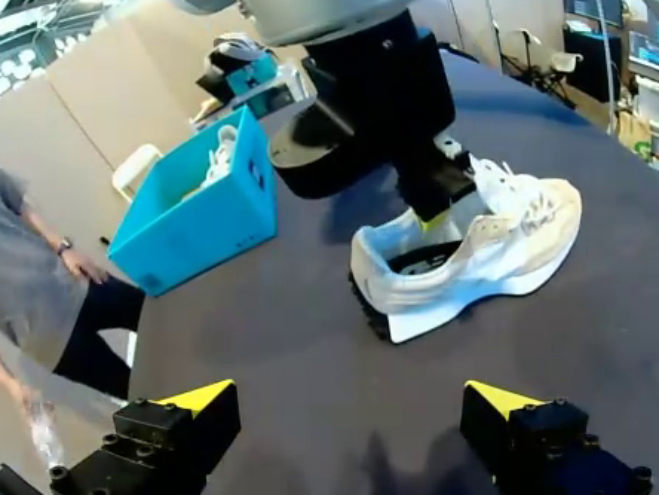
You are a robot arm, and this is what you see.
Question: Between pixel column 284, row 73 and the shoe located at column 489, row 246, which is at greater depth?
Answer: pixel column 284, row 73

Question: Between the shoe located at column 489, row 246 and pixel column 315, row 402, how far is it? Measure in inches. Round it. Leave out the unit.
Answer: 9

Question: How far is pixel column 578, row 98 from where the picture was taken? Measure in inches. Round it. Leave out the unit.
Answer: 67

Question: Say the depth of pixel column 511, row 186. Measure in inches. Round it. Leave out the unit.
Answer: 11

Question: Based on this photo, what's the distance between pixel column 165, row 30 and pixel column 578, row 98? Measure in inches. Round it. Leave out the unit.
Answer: 130

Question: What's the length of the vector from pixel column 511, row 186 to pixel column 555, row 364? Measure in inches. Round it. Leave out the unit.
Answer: 7

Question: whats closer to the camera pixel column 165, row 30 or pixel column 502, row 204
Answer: pixel column 502, row 204

